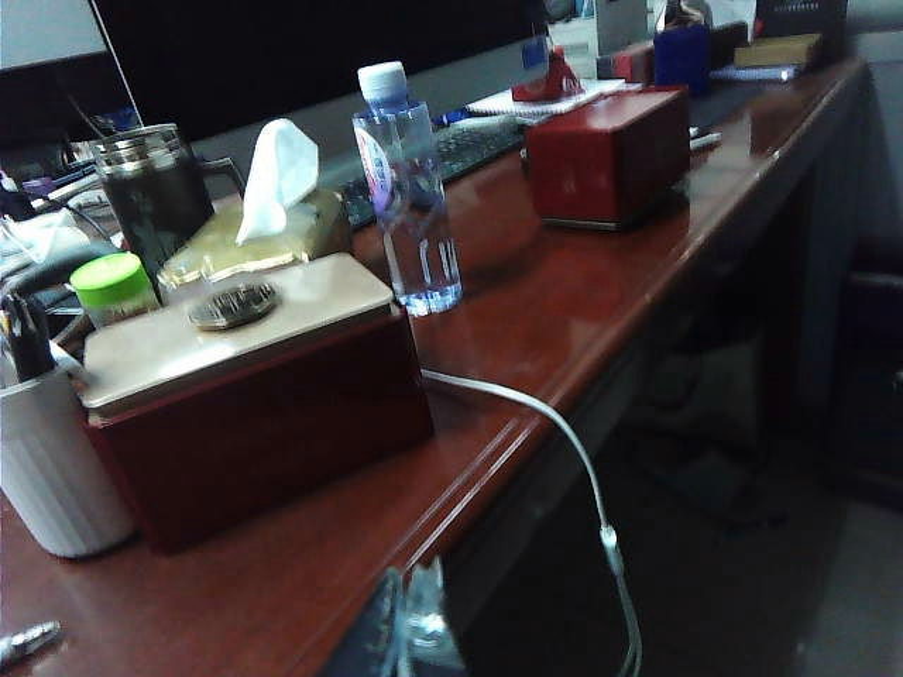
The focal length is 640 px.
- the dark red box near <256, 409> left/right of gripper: Left.
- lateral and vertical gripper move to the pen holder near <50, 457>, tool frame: Left by 7.4 inches and down by 4.9 inches.
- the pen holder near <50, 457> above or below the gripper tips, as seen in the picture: Above.
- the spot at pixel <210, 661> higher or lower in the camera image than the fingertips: Lower.
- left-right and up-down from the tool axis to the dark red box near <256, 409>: Left by 3.8 inches and down by 4.5 inches.
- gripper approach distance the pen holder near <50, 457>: 6.4 inches.
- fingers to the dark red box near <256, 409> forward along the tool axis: 7.4 inches.
